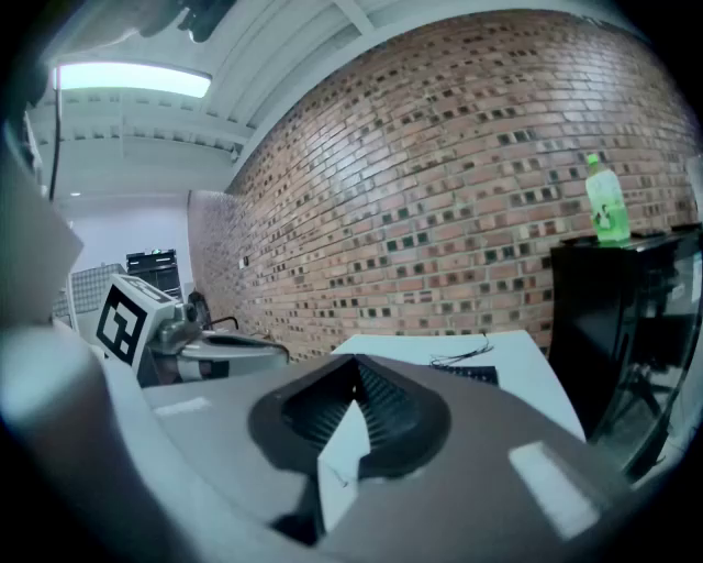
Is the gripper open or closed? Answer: The gripper looks closed, or nearly so.
If you measured straight from the spot at (471, 374) to the point at (408, 272) with a ruler, what would you get? No need to be exact. Reply in plain English. Answer: Measured in 3D, the distance from the spot at (471, 374) to the point at (408, 272) is 44 centimetres.
Depth reading at the point at (298, 268)? No need to be exact. Reply in plain English. Answer: Measured from the camera, the point at (298, 268) is 107 centimetres away.
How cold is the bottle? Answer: Can't tell from a photo.
Please report how much more distance separates the camera from the point at (350, 164) than from the spot at (471, 374). No need to be exact. Reply in plain English. Answer: Measured from the camera, the point at (350, 164) sits behind the spot at (471, 374) by 40 centimetres.
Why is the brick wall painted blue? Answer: It isn't blue; it's reddish-brown with dark bricks.
What is the distance between the camera and the point at (261, 141)? No need to be exact. Reply in plain English. Answer: The camera sees the point at (261, 141) at a depth of 115 centimetres.
